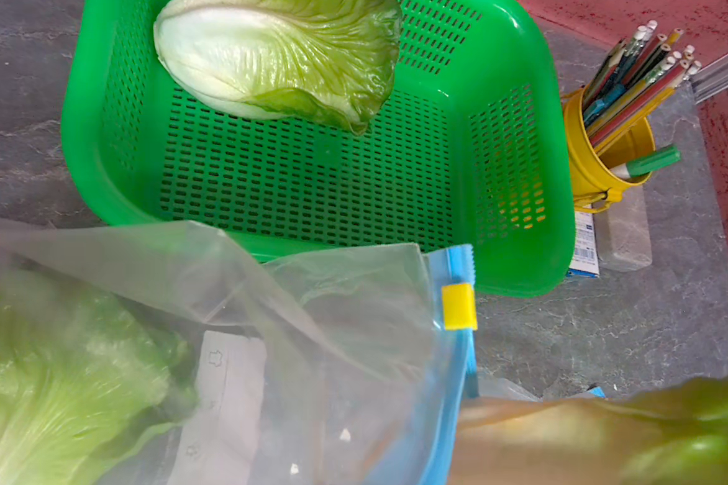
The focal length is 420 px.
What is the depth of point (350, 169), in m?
0.394
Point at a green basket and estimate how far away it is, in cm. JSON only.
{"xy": [455, 171], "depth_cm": 44.0}
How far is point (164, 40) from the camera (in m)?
0.301
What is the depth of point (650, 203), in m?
0.556
